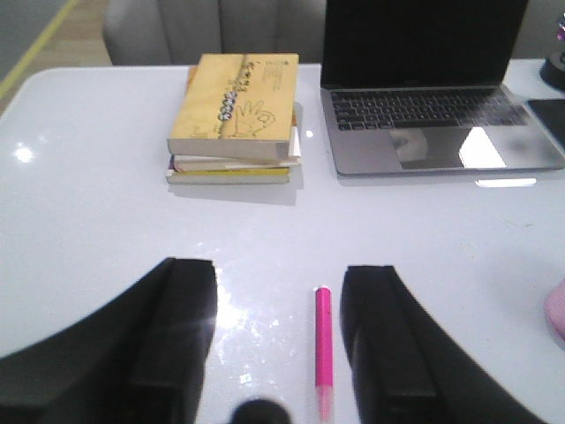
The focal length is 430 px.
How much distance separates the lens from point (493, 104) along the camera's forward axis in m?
0.664

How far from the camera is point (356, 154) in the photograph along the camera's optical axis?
578 millimetres

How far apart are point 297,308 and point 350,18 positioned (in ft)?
1.420

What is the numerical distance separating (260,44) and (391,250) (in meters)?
0.703

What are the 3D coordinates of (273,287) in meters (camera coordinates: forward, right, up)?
(0.443, -0.010, -0.097)

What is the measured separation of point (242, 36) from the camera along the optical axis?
1.016m

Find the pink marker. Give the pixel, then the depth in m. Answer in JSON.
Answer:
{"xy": [324, 349], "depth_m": 0.386}

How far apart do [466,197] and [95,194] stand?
455mm

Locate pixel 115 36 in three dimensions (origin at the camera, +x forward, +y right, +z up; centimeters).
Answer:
(85.3, -32.9, 30.4)

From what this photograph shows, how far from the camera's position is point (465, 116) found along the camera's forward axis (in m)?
0.642

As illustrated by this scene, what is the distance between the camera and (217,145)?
51.3 cm

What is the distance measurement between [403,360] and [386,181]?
0.489m

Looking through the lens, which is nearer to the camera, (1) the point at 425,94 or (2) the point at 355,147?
(2) the point at 355,147

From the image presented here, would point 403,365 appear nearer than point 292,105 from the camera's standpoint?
Yes

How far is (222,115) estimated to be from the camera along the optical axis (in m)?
0.541

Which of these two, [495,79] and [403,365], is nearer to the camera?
[403,365]

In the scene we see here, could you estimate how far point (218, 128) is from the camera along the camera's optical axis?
522 millimetres

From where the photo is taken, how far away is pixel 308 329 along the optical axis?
0.411 metres
